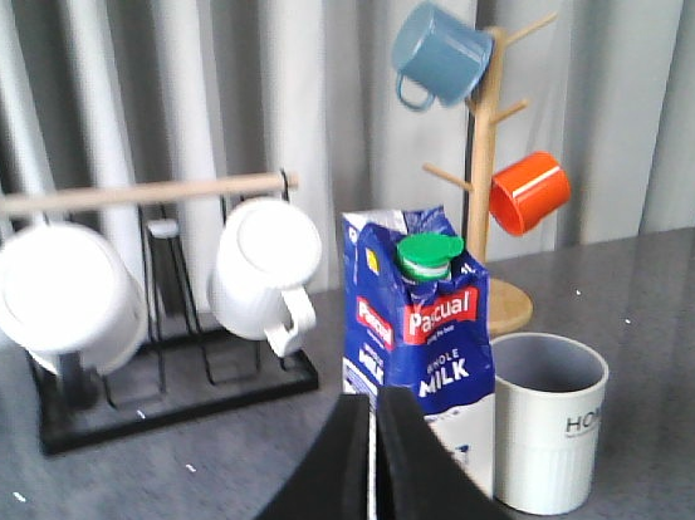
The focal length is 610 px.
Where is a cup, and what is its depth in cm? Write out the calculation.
Pixel: (551, 376)
Edges: (549, 334), (549, 514)
Apparent size = 514 - 334 = 180 px
Actual size ≈ 11.9 cm
Depth = focal length * actual size / apparent size = 610 * 11.9 / 180 = 40.3 cm
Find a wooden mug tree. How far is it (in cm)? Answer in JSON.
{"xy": [510, 304], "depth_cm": 67.9}
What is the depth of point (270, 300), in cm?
46.4
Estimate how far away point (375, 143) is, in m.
0.734
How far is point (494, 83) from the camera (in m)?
0.603
